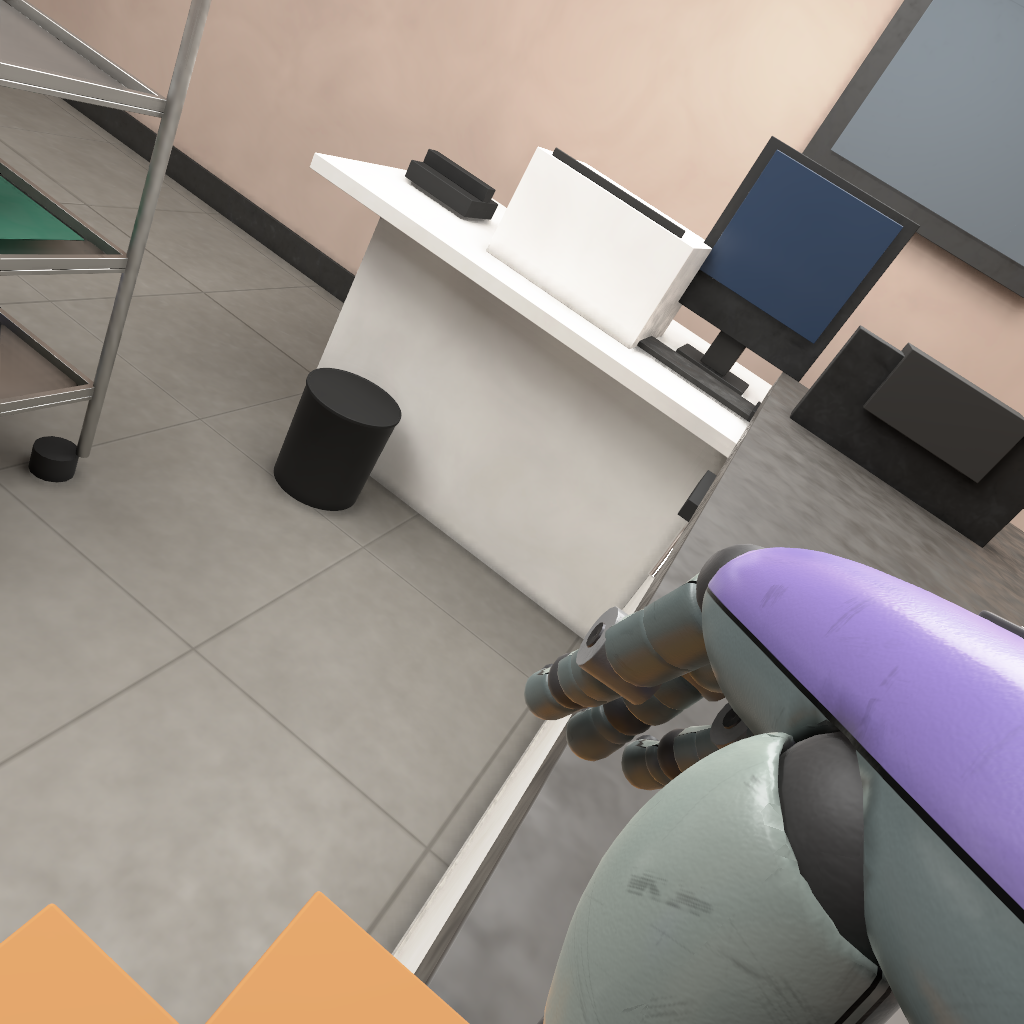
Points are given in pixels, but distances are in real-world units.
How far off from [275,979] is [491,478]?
1885 millimetres

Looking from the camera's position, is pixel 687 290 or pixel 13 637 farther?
pixel 687 290

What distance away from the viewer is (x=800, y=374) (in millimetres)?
2007

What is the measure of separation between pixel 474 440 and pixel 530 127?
1.394 meters

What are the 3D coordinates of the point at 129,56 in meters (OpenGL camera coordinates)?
(-1.708, 2.034, -3.380)

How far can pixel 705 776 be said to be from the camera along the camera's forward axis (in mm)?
82

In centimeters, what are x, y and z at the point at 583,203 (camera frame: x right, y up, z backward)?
(17.4, 74.9, -183.8)

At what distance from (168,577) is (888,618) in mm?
1717

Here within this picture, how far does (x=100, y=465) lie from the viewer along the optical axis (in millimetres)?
1777

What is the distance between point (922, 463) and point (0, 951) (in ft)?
5.365

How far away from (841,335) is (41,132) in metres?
3.284

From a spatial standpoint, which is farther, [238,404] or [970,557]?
[238,404]

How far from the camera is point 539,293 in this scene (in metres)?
1.898

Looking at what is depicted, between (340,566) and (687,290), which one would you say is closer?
(340,566)

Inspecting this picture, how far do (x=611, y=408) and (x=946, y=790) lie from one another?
1924mm

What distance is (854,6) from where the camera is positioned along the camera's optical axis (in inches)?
91.06

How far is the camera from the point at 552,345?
196.4cm

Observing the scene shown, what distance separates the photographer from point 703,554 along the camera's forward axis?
820mm

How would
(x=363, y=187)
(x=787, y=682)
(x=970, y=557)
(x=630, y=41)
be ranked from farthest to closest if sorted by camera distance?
1. (x=630, y=41)
2. (x=363, y=187)
3. (x=970, y=557)
4. (x=787, y=682)

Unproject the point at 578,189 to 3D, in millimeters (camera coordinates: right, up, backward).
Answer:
(161, 781, -1833)

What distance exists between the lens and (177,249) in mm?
2908

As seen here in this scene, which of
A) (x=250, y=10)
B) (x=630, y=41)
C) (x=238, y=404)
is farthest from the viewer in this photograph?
(x=250, y=10)

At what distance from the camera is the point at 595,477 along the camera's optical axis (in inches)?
79.77
